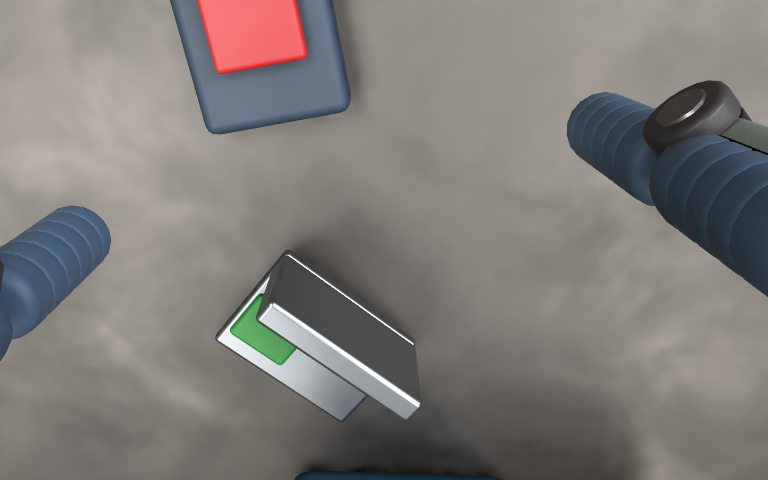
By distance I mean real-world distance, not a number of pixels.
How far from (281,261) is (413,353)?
0.207 ft

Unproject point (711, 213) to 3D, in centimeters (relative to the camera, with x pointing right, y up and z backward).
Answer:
(4.4, 0.4, -8.7)

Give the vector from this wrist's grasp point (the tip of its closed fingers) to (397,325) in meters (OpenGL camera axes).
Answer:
(0.010, -0.016, -0.101)

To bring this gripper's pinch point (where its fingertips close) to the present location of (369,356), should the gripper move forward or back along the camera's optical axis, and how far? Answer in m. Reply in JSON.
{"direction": "forward", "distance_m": 0.062}

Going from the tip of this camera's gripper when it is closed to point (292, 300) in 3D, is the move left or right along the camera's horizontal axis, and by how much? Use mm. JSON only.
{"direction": "left", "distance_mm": 27}

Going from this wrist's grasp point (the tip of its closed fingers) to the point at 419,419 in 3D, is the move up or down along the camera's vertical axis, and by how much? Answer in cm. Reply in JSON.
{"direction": "down", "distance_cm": 6.0}

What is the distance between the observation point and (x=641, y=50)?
228 millimetres

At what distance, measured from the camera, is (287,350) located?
0.259 metres

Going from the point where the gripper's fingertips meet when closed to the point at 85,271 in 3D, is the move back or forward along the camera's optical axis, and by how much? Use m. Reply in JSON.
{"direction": "back", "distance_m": 0.024}

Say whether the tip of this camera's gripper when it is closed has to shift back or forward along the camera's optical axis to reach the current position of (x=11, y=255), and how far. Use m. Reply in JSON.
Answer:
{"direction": "back", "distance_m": 0.042}

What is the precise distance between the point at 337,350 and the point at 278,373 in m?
0.060

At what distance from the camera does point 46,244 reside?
132 millimetres

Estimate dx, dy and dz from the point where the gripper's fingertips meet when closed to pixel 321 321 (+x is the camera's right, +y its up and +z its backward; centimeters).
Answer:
(-1.7, -0.9, -5.7)

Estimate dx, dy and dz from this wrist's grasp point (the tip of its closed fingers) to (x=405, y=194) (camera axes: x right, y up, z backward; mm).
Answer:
(13, 36, -80)

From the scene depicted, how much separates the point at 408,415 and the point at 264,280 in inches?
2.97

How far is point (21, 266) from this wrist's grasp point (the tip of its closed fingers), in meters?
0.078

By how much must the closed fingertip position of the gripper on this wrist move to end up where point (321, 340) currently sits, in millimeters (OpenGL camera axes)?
(-16, -15, -51)

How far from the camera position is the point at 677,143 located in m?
0.104

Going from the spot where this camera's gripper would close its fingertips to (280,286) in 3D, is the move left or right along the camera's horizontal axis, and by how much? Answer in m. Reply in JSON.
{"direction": "left", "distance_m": 0.031}

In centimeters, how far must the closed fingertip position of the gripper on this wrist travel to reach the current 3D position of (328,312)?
6.9
